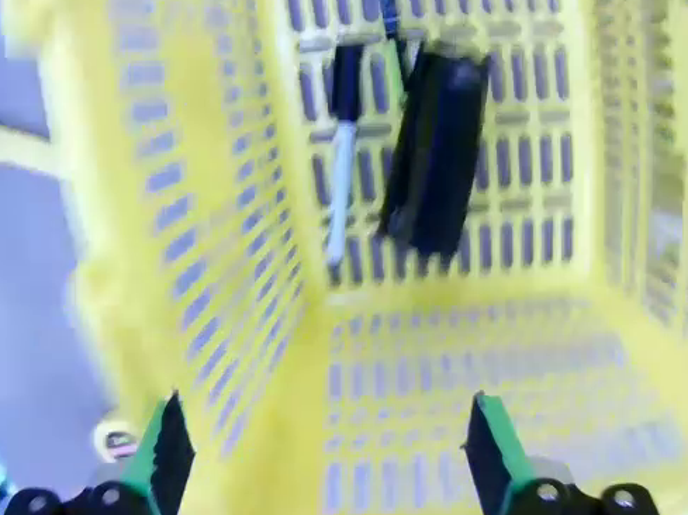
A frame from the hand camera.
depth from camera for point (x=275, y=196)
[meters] 0.272 m
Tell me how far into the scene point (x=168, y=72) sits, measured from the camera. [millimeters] 163 mm
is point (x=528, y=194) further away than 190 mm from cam Yes
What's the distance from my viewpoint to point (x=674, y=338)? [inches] 8.8 in
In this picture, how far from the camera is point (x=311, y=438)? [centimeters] 23.0 cm
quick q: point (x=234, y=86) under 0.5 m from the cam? Yes
